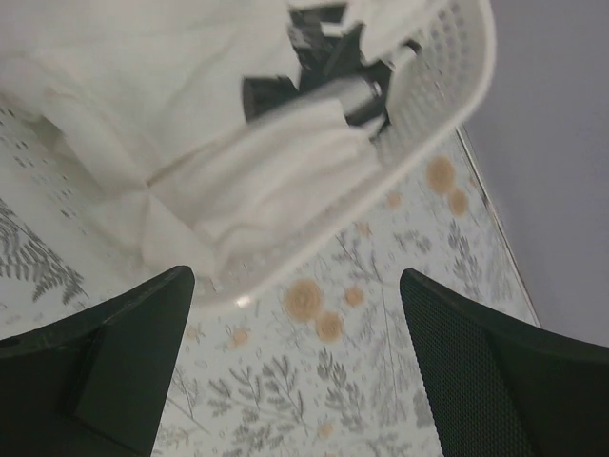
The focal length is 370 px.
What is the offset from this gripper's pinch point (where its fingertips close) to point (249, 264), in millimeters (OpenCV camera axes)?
(-31, 4, 107)

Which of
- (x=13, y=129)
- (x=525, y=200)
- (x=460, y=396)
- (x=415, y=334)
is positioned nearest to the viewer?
(x=460, y=396)

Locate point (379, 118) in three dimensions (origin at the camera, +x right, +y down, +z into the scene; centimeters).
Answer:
(6.7, -9.3, 30.5)

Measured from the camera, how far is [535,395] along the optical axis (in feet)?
0.209

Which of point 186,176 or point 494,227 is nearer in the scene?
point 186,176

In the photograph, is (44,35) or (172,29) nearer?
(44,35)

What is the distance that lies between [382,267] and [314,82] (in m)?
0.193

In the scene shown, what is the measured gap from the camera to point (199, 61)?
0.842ft

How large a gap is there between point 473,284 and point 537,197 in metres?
0.117

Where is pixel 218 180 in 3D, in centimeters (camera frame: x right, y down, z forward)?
(-5.5, -3.6, 26.2)

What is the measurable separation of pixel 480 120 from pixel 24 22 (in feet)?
1.315

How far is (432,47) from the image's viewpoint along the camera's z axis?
0.325 m

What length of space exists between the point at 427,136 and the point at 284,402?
0.266m

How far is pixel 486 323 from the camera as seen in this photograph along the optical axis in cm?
8.8

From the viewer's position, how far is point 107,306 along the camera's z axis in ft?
0.327

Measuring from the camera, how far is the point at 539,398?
0.063m

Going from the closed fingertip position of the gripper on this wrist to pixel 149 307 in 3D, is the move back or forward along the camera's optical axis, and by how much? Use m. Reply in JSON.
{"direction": "back", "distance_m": 0.041}

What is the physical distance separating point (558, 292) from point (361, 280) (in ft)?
0.896

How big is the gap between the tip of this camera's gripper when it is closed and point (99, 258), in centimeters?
12.9

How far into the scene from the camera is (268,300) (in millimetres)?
335

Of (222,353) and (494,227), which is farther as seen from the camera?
(494,227)

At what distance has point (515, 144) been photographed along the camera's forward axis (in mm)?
383

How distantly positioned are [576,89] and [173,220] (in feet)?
1.111

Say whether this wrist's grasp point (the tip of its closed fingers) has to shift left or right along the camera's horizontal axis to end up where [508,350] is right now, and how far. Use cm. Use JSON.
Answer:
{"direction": "right", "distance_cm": 4.3}

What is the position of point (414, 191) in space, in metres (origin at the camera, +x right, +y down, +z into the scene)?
(0.123, -0.042, 0.391)

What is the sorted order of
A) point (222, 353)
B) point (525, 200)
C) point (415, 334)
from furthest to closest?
point (525, 200), point (222, 353), point (415, 334)

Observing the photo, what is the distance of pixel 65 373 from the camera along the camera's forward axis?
0.070 metres
